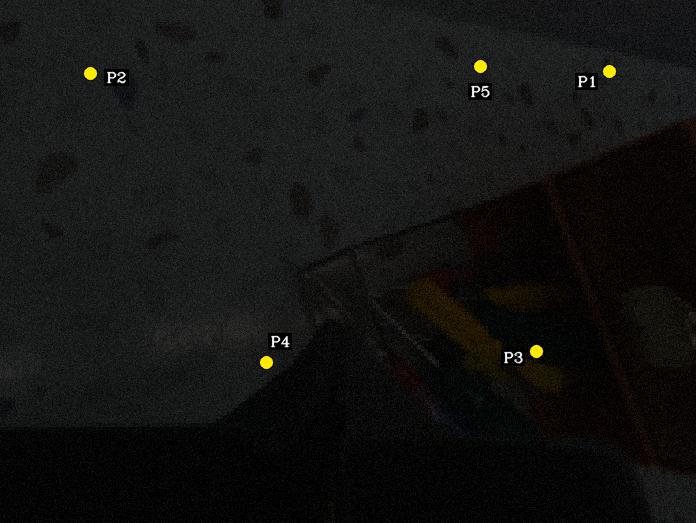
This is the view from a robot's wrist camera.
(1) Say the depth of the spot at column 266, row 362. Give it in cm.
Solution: 24.7
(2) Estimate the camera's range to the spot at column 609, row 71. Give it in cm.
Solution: 42.9
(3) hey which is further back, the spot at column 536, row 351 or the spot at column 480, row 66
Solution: spot at column 480, row 66
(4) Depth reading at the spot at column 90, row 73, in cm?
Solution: 23.4
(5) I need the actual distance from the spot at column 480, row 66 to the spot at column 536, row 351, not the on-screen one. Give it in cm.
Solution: 21.0
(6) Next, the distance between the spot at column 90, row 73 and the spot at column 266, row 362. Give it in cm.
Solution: 16.3
